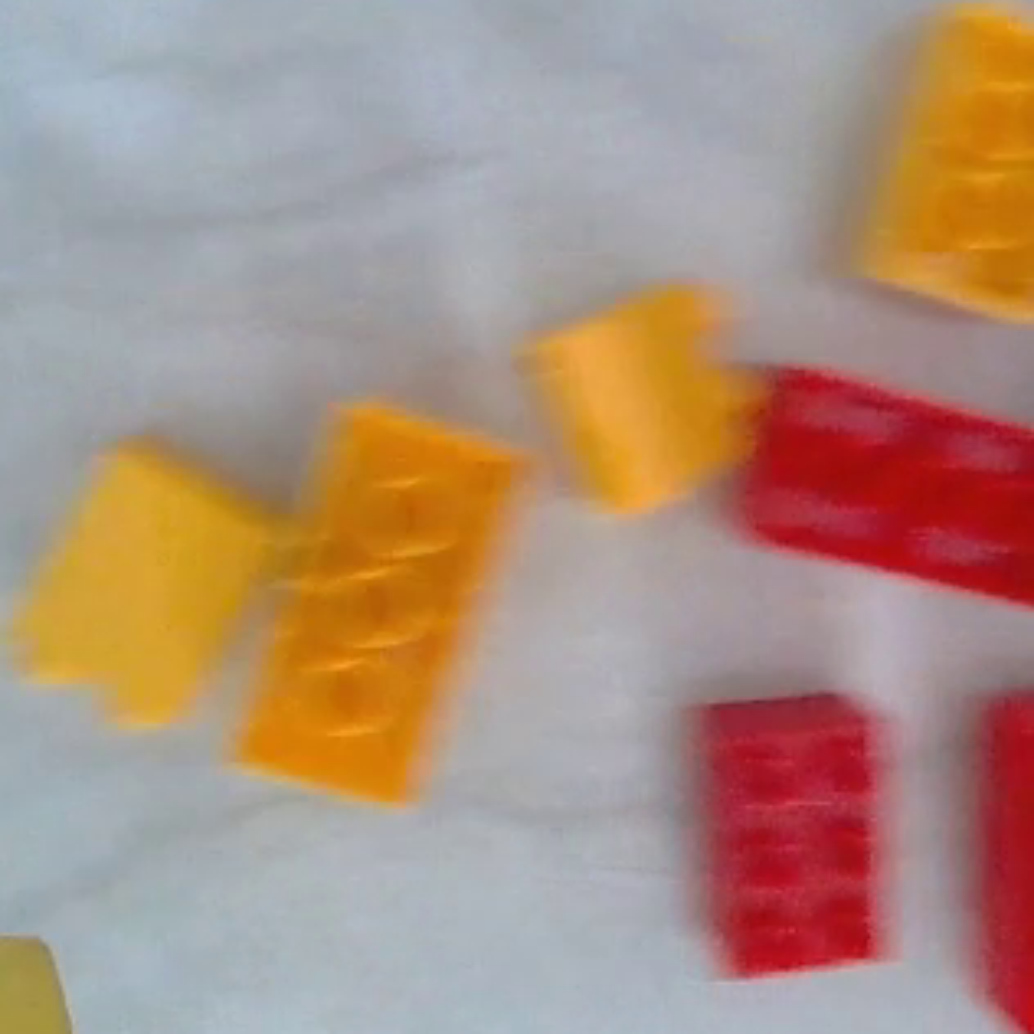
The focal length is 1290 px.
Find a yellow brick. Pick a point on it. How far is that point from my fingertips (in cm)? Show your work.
Where the fingertips would meet: at (607, 1004), depth: about 9.3 cm
Yellow brick: at (407, 512), depth: about 21.0 cm
Forward = object depth - fingertip depth = 21.0 - 9.3 = 11.7 cm
Right of the fingertips: about -3.2 cm
Down from the fingertips: about -3.6 cm
Total distance = sqrt(forward^2 + right^2 + down^2) = sqrt(11.7^2 + (-3.2)^2 + (-3.6)^2) = 12.7 cm
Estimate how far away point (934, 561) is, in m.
0.23
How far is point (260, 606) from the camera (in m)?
0.23
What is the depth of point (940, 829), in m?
0.26
